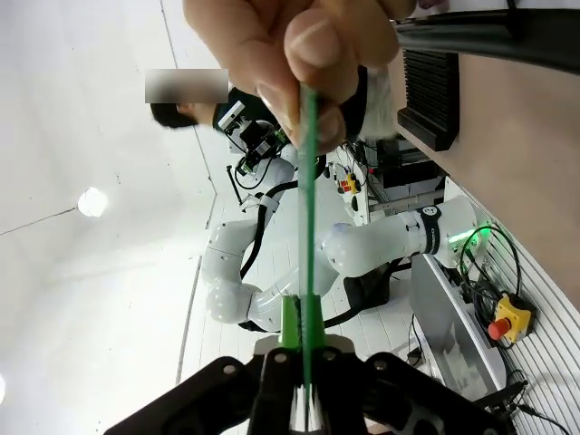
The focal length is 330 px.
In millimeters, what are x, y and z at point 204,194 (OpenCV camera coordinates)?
(-1329, -451, 4909)

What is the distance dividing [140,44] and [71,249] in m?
3.210

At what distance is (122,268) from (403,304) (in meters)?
3.344

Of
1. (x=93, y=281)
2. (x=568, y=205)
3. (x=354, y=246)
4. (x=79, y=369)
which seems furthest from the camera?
(x=93, y=281)

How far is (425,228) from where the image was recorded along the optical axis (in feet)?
2.462

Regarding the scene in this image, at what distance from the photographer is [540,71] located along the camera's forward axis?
26.2 centimetres

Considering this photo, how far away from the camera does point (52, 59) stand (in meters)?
3.311

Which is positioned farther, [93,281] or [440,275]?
[93,281]

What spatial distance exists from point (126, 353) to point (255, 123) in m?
2.898

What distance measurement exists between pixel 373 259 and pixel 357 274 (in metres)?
0.052

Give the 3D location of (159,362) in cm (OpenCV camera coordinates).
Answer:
(-119.4, 125.5, 262.5)

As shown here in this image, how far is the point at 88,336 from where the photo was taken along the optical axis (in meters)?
2.903

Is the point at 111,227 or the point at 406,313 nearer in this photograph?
the point at 406,313

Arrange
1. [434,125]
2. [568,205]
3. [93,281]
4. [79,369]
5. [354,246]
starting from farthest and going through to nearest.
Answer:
[93,281] → [79,369] → [354,246] → [434,125] → [568,205]

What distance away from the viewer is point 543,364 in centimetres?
50.0

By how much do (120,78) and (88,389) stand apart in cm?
379.9

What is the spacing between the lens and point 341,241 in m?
0.740

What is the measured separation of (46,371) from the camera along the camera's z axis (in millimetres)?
2511

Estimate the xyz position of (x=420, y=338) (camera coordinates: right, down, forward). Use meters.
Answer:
(0.517, 0.456, 1.176)

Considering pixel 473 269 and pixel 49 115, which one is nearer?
pixel 473 269

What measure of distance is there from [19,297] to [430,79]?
16.668 feet

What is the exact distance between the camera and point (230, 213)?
4503 mm

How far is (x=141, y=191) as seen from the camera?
4686 millimetres
